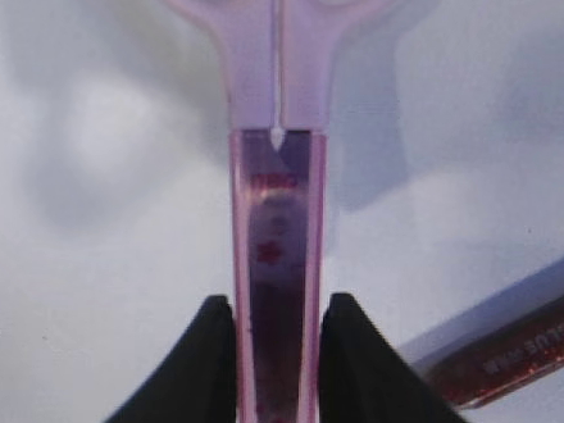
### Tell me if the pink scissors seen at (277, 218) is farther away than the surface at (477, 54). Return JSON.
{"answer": false}

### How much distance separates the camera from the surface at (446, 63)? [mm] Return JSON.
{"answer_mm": 139}

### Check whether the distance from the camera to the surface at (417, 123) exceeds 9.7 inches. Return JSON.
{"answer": false}

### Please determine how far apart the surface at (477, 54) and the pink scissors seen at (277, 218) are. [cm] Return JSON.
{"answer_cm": 6.7}

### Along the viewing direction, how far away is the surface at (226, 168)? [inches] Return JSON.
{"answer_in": 5.9}

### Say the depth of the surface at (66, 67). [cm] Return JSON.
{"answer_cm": 13.8}

